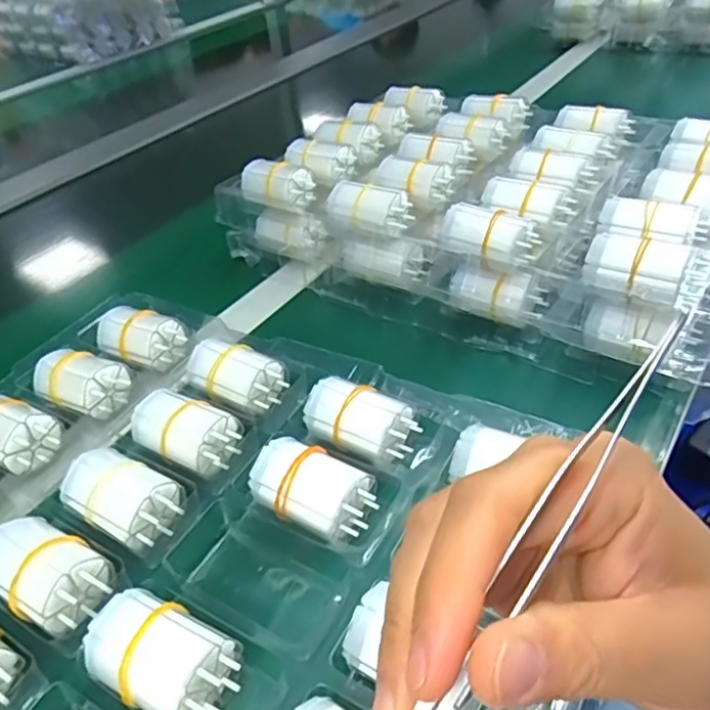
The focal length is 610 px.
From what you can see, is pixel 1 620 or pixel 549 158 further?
pixel 549 158

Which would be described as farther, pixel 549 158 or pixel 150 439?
pixel 549 158

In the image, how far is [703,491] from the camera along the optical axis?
2.002 ft

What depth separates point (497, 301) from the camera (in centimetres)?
41.8

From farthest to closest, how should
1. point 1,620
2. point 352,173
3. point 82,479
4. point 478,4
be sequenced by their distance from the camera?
point 478,4, point 352,173, point 82,479, point 1,620

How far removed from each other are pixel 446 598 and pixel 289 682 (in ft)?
0.568

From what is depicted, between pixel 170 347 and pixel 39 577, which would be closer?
pixel 39 577

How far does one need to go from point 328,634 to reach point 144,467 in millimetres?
134

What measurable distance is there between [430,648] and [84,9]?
4.480 feet

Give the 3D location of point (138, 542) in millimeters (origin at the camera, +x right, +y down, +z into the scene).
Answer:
(-112, 97, 316)

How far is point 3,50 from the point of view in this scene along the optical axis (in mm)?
1296

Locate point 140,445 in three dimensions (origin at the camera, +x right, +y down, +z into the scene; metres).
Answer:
(-0.125, 0.053, 0.357)

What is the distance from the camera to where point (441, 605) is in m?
0.128

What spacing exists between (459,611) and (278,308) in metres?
0.394

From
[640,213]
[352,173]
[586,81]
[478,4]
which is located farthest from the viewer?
[478,4]

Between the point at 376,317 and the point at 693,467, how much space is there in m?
0.389

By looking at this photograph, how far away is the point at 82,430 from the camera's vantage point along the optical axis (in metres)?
0.388

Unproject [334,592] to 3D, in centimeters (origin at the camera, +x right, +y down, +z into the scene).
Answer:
(-1.0, 11.7, 30.0)

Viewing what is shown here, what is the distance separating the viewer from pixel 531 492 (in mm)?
138

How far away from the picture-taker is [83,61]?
1.192 m

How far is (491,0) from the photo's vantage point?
2.218 metres

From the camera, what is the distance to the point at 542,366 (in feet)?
1.316

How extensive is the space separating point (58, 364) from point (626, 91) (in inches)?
33.47
